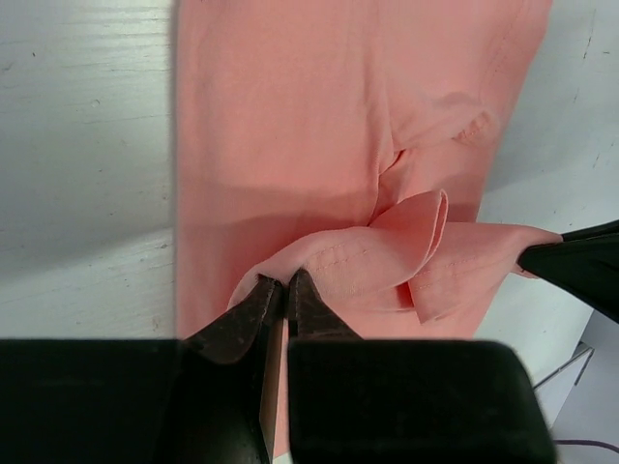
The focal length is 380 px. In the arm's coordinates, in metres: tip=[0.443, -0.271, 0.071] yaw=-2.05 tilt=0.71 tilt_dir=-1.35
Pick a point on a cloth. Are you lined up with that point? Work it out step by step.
Cloth: pixel (342, 123)
Where the gripper would land, going straight down: (243, 239)
Offset right in the picture ≈ 0.053 m
Offset up in the picture ≈ 0.049 m
Picture right, in the arm's axes = (cos(yaw), sin(yaw)) = (cos(-2.05), sin(-2.05)) = (-0.461, -0.887)
Picture up, in the arm's axes = (-sin(yaw), cos(yaw)) = (0.887, -0.461)
Move = offset right · picture right + offset up · picture up = 0.053 · (-0.461, -0.887) + 0.049 · (0.887, -0.461) = (0.019, -0.070) m
Goal = tip + move = (0.443, -0.271) + (0.019, -0.070) = (0.462, -0.341) m
Distance to move = √(0.019² + (-0.070)²) = 0.073 m
Lined up (within 0.02 m)? 0.073 ≥ 0.02, so no
